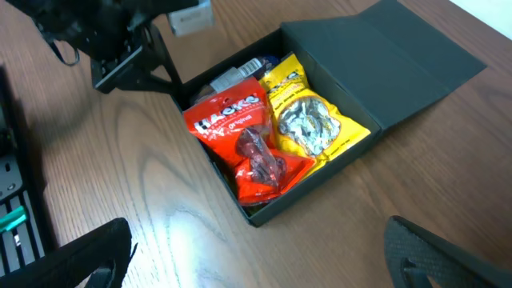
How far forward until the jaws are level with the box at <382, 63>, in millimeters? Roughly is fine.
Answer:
318 millimetres.
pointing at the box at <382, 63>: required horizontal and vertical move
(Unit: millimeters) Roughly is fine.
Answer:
185 millimetres to the right, then 20 millimetres up.
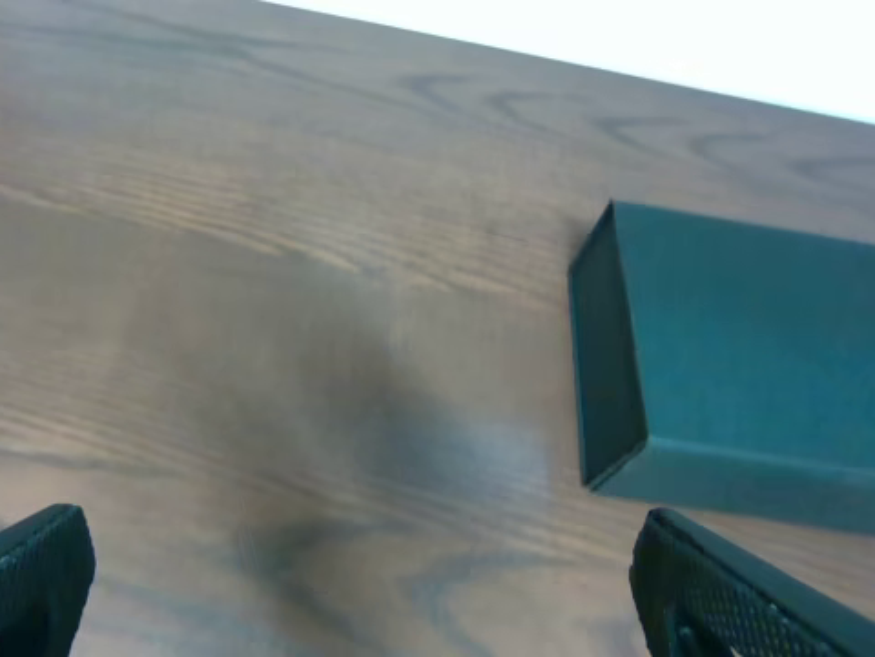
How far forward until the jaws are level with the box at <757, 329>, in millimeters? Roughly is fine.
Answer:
243 millimetres.
